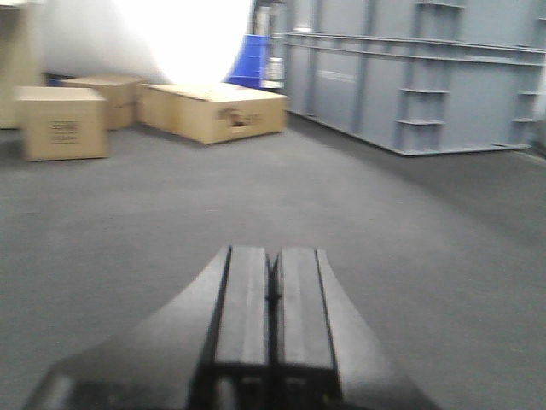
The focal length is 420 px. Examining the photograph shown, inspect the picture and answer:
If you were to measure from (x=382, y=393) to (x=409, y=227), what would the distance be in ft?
1.63

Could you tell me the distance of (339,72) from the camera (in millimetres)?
1026

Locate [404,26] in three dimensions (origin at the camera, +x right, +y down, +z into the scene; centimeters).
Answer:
(26.6, -30.3, 81.5)

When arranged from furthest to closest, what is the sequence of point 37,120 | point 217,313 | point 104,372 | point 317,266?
point 37,120 → point 317,266 → point 217,313 → point 104,372

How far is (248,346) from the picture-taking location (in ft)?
0.25

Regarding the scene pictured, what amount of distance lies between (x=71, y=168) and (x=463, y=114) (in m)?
0.75

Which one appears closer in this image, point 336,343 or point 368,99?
point 336,343

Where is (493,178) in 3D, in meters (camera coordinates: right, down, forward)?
(0.413, -0.011, 0.773)

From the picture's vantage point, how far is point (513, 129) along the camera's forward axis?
94.8 centimetres

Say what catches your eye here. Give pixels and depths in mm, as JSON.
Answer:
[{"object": "large grey plastic crate", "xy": [409, 77], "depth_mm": 816}]

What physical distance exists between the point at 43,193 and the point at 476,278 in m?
0.53

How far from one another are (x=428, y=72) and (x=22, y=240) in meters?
0.72

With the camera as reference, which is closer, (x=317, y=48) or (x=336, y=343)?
(x=336, y=343)

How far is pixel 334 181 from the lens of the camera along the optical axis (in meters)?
0.69

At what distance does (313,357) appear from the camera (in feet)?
0.24

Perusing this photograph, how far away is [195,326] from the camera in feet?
0.26

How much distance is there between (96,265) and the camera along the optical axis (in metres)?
0.40

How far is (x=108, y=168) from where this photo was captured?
0.67m
